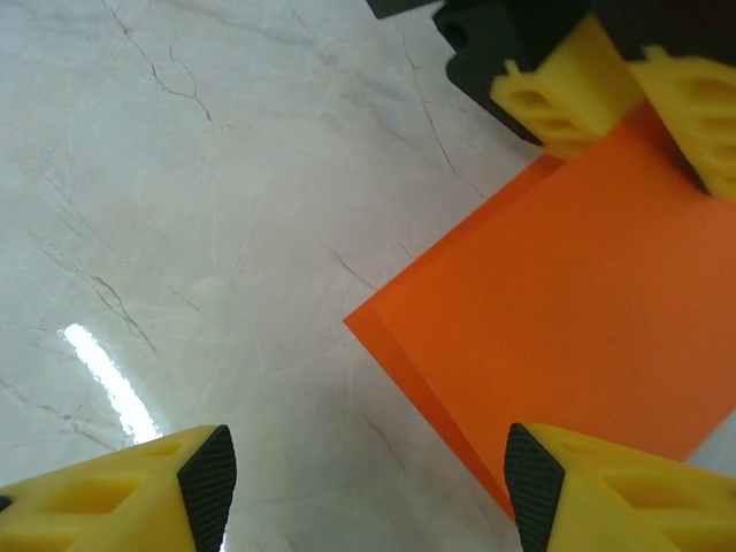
[request] How far ahead of the fingertips is the orange sheet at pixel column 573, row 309, measured along the gripper's pointing direction, in inches?
[reply] 0.8 inches or so.
[request] Lateral offset, tool tip to the orange sheet, in inches?
[reply] 1.8 inches to the right, approximately.
[request] From the end effector's own viewpoint, up or down to point at the orange sheet?
[reply] Go up.
